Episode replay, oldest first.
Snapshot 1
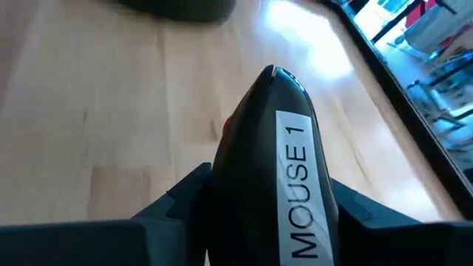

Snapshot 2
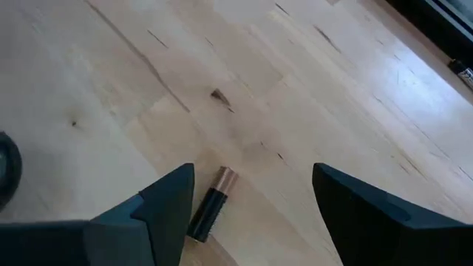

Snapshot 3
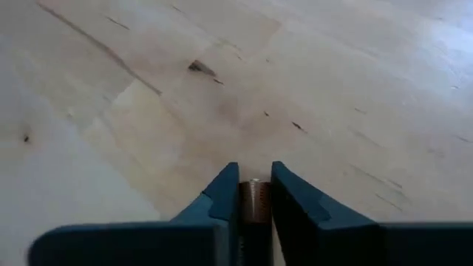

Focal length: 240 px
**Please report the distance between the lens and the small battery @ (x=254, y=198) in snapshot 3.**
approx. 0.095m

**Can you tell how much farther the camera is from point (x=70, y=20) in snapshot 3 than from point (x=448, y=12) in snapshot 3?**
approx. 0.028m

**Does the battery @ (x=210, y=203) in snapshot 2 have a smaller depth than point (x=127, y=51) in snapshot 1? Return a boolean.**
true

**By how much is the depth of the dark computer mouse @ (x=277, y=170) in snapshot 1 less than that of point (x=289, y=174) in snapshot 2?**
0.116m

